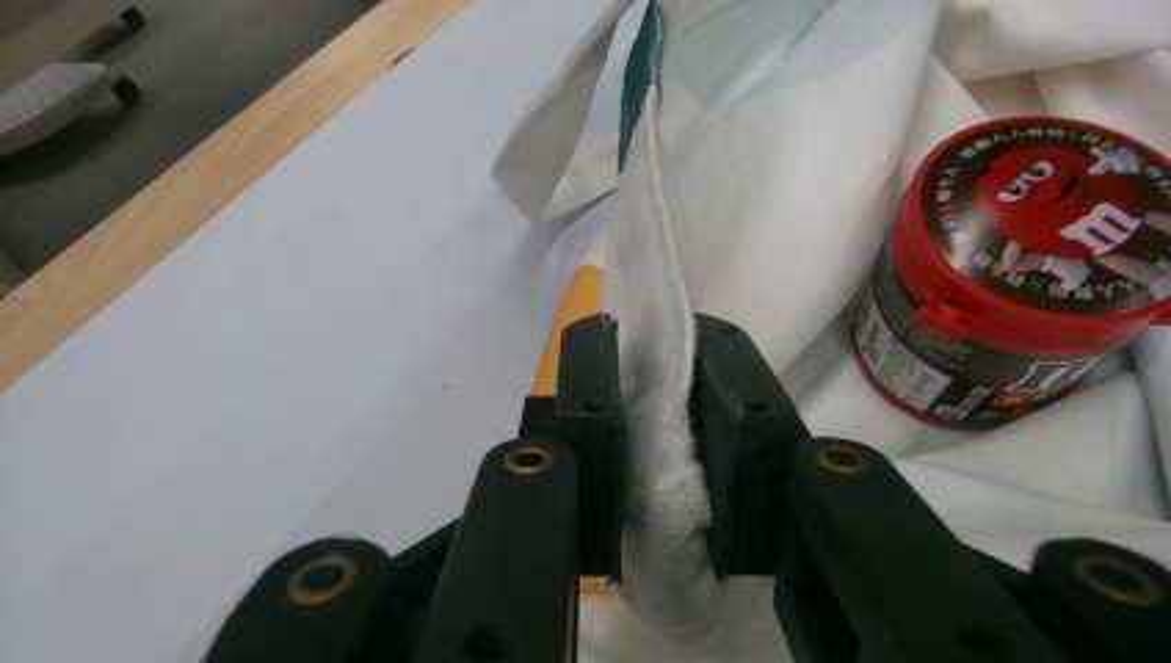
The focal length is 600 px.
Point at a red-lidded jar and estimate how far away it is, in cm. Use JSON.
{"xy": [1017, 285], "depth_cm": 13.7}
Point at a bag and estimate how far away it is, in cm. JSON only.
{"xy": [794, 98], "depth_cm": 17.4}
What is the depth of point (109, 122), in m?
1.46
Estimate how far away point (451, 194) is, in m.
0.29
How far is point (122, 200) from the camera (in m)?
1.31
